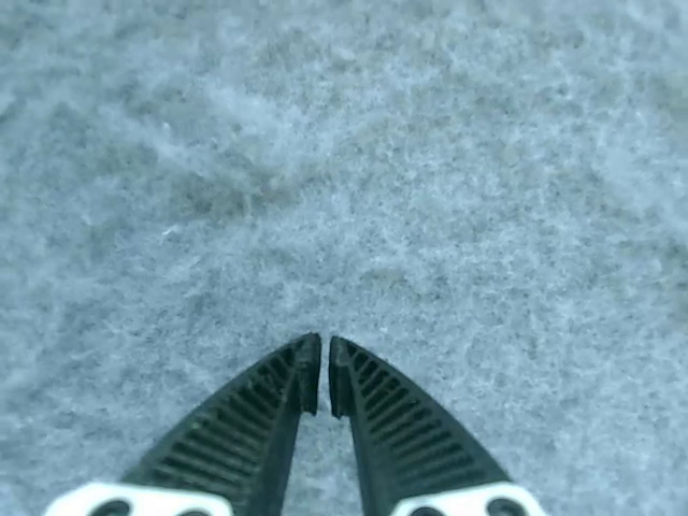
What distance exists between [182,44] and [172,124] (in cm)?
2.6

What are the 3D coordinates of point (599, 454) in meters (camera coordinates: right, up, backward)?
(0.064, -0.052, -0.128)

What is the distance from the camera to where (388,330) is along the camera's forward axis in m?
0.135

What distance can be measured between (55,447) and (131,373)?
0.028m

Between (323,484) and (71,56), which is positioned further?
(71,56)

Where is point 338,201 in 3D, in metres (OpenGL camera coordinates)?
(-0.005, 0.017, -0.140)

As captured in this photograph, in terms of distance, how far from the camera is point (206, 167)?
0.143 metres

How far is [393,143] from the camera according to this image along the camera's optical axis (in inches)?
5.60

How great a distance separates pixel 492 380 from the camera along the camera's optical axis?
0.132 metres

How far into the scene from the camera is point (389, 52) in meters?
0.146

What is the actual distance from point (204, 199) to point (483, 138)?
8.3cm

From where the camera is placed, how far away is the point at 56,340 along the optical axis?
0.451 ft

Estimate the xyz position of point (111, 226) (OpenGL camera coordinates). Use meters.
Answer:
(-0.072, 0.009, -0.142)

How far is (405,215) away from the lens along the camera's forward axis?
0.457 feet

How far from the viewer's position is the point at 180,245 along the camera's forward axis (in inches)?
5.53

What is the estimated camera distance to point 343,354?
11.4 cm

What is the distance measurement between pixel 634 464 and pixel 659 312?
0.135ft

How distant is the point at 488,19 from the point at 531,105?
0.098 feet

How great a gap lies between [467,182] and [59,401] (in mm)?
130
